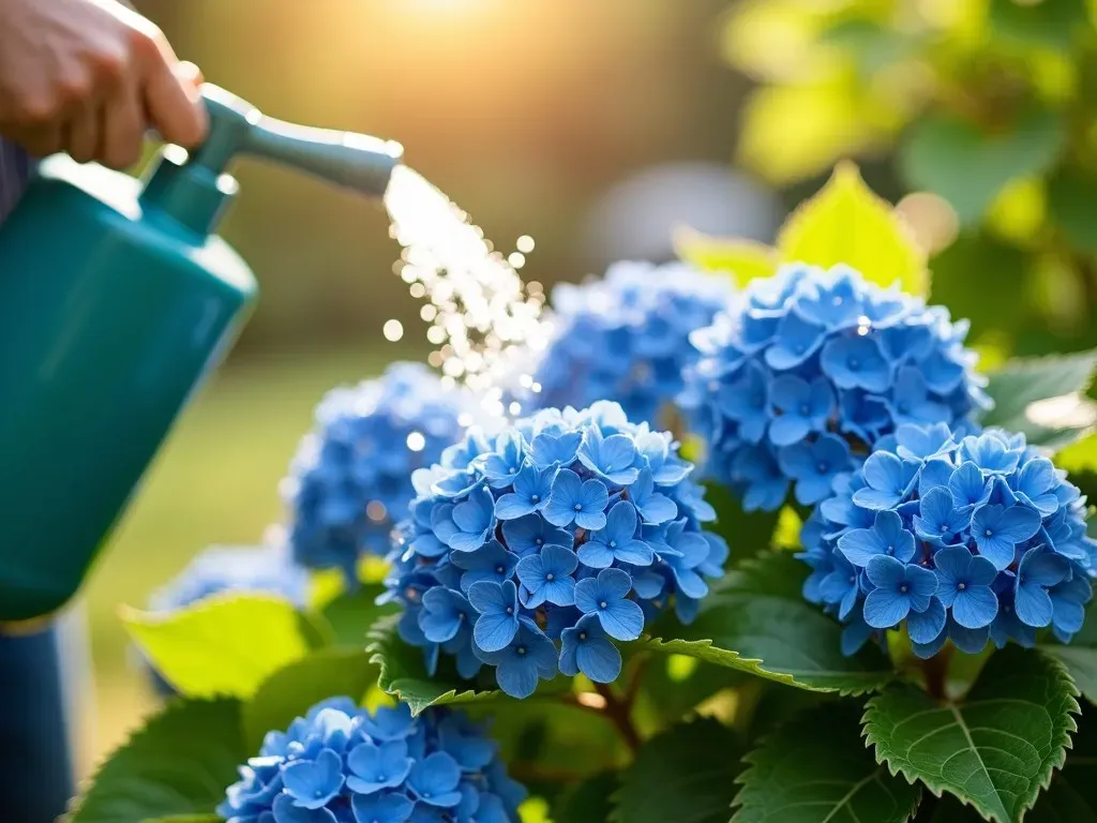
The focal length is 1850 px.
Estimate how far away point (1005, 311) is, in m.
1.450
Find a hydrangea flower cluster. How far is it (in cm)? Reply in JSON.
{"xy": [552, 547], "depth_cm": 85.4}
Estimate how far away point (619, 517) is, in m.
0.866
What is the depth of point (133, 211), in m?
1.016
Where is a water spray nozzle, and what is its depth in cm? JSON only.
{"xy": [265, 140], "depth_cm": 102.5}
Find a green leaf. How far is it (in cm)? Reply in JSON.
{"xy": [772, 631], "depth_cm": 94.4}
